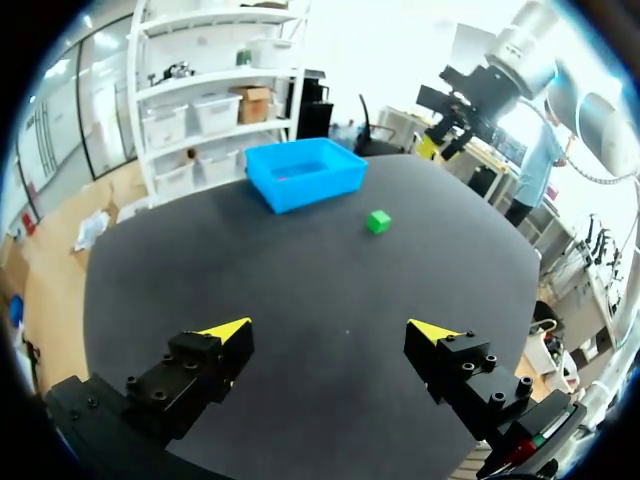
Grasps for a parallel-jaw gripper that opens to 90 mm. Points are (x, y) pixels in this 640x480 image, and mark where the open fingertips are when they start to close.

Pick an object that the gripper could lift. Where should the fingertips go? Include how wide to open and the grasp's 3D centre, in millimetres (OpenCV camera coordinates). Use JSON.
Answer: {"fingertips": [[368, 216], [388, 233]], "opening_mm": 56, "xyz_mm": [95, -39, 403]}

